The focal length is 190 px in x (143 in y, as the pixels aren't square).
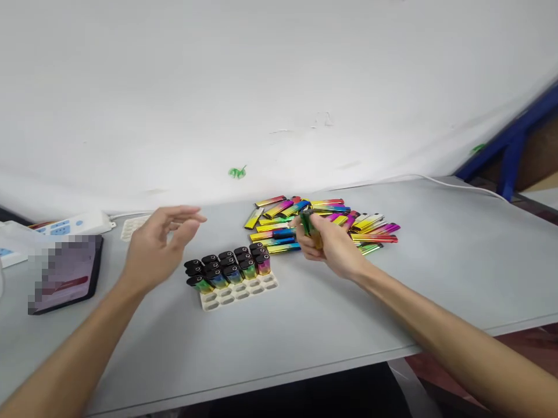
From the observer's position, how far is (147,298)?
0.899 ft

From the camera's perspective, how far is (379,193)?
21.40 inches

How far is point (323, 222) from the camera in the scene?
23.8cm

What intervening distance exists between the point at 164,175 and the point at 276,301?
1.266ft

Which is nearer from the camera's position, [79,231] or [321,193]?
[79,231]

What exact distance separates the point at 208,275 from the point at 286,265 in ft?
0.464

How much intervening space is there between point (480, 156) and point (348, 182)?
1.221 feet

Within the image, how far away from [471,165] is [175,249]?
0.783 metres

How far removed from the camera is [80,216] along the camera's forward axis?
1.247 feet

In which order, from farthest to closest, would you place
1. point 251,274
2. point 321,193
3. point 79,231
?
point 321,193
point 79,231
point 251,274

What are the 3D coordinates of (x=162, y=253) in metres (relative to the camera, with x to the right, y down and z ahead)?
(-0.123, 0.063, 0.185)

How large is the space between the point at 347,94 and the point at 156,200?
1.540ft

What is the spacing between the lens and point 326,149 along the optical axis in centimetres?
40.9

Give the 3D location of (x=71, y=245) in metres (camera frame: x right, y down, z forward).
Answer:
(-0.405, 0.094, 0.324)

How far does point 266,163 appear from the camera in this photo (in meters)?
0.403

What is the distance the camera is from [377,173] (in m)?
0.507

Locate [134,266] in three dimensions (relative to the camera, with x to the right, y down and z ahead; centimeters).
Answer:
(-14.9, 7.9, 17.7)

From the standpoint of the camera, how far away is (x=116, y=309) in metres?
0.168

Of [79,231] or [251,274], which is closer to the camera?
[251,274]

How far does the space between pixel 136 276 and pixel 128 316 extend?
0.200 feet

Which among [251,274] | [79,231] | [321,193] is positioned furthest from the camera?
[321,193]

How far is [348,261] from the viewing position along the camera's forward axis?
8.87 inches
